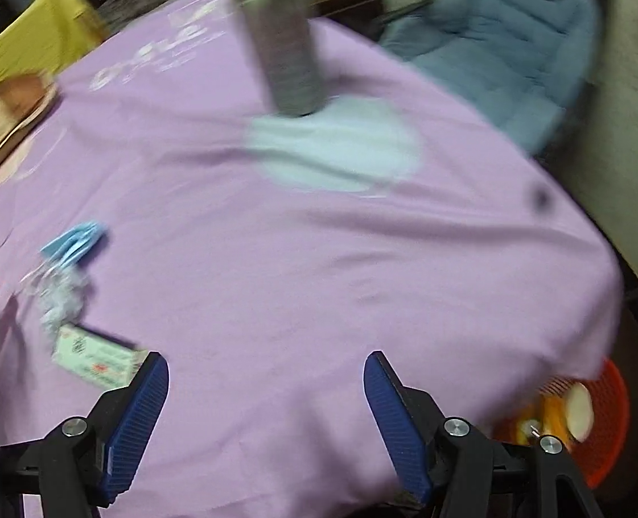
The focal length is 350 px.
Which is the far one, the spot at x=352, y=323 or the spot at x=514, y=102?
the spot at x=514, y=102
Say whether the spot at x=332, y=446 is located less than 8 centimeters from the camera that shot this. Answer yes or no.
no
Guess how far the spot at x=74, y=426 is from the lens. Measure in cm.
6.3 centimeters
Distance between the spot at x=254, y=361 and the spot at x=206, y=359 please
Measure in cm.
3.9 centimeters
